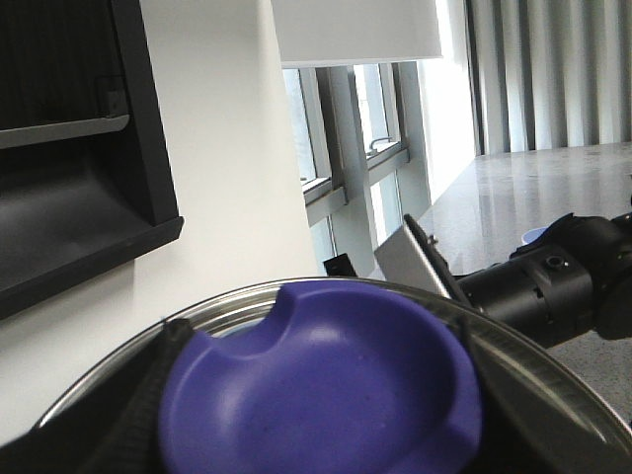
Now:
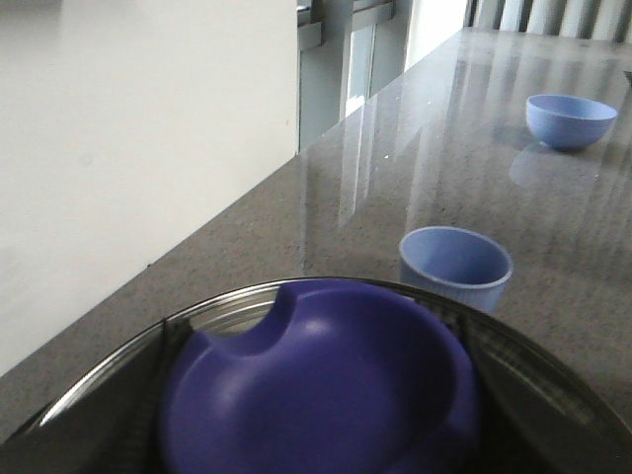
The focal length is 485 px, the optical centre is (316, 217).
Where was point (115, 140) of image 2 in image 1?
hidden
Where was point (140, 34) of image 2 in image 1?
[186, 281]
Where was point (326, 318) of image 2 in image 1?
moved
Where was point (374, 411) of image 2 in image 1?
moved
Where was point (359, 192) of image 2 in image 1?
hidden
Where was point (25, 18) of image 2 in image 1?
[110, 302]
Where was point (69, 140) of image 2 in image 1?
hidden
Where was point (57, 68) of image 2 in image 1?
[132, 326]
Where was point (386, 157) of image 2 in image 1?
hidden
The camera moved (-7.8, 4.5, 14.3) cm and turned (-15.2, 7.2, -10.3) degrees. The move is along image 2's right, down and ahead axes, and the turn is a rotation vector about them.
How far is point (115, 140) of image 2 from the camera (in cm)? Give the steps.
Match in image 1: hidden, so can't triangulate
Depth by eye: about 41.2 cm
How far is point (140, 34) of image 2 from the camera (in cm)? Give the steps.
Match in image 1: (186, 281)
Lens distortion: small
Corrected for the turn = (186, 281) rotated by (15.2, -7.2, 10.3) degrees = (119, 121)
Parallax in y = 121 - 34 = 87 px
Pixels from centre = 121 - 217 = -96 px
Depth = (focal length * move down - pixels from centre * move ahead) / parallax = (485 * 4.5 - (-96) * 14.3) / 87 = (2182.5 - (-1372.8)) / 87 = 3555.3 / 87 = 40.9 cm
